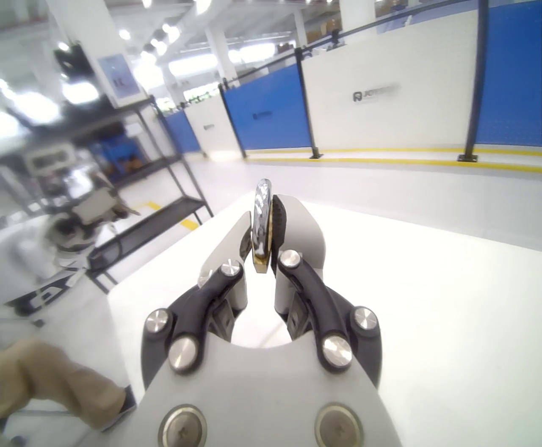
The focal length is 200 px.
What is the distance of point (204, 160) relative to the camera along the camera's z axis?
4444mm

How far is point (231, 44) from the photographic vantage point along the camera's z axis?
4708 millimetres

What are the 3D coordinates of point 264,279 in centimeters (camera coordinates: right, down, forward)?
(-0.5, 13.8, 44.6)

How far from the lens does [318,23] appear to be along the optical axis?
15.240 feet

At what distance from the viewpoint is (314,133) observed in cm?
248.4

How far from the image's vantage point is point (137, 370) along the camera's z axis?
352 mm

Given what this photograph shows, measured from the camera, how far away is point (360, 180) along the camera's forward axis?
1788mm

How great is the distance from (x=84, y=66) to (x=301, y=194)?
11.780 ft

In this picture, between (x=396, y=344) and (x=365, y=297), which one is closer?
(x=396, y=344)

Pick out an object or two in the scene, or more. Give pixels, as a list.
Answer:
- brass padlock [262,201]

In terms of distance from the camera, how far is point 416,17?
4.386 feet

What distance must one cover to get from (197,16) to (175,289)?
5.867 metres

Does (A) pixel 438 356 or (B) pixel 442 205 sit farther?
(B) pixel 442 205

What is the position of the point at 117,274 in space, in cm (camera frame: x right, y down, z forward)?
(-138.9, 54.0, 185.2)

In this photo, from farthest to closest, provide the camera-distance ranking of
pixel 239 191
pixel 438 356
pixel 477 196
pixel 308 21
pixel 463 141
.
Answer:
pixel 308 21 → pixel 239 191 → pixel 463 141 → pixel 477 196 → pixel 438 356

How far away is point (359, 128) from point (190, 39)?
473.9 cm

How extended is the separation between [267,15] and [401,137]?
4795 mm

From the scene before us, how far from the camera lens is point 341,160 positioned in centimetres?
221.7
